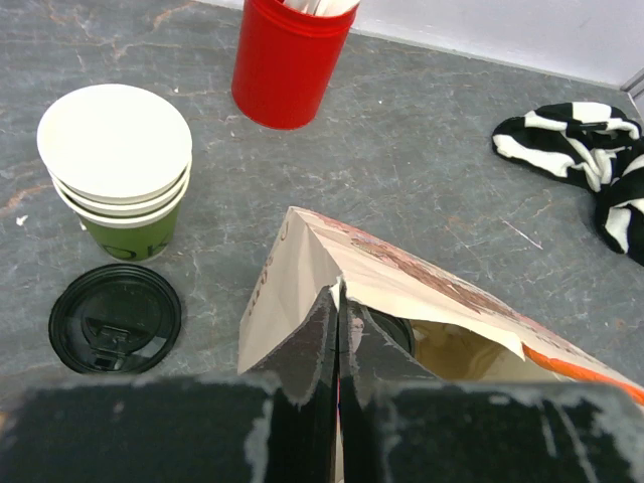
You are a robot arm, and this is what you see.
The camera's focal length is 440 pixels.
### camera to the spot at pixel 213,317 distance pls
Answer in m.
roughly 0.397 m

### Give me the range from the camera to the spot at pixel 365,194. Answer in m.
roughly 0.504 m

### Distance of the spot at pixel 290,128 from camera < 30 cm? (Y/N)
N

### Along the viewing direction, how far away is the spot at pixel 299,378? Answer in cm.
roughly 7.6 cm

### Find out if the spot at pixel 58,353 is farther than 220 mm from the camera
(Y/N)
Y

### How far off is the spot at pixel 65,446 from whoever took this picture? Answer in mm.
roughly 31 mm

